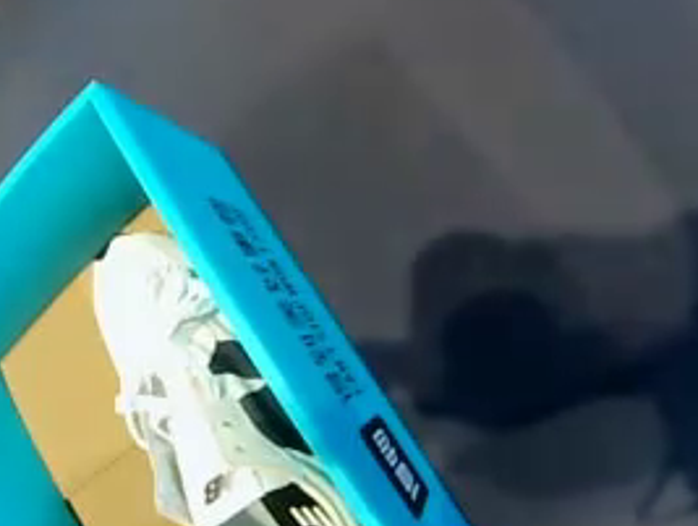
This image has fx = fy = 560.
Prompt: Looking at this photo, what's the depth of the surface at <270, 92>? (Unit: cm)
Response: 40 centimeters.

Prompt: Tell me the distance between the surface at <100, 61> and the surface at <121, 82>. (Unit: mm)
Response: ~40 millimeters

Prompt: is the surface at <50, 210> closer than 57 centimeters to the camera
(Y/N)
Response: Y.

